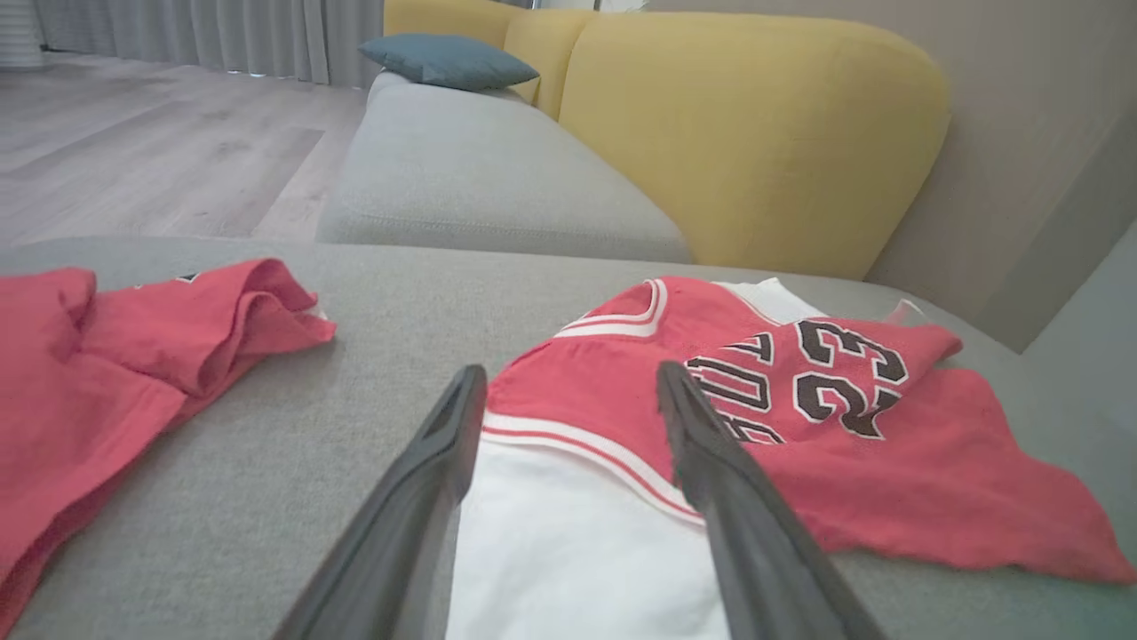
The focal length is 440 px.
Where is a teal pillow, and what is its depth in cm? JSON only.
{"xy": [449, 60], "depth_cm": 142.2}
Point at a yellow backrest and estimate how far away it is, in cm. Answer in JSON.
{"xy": [754, 134], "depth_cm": 64.4}
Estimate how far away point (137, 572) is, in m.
0.148
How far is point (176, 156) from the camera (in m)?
1.414
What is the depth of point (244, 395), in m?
0.217
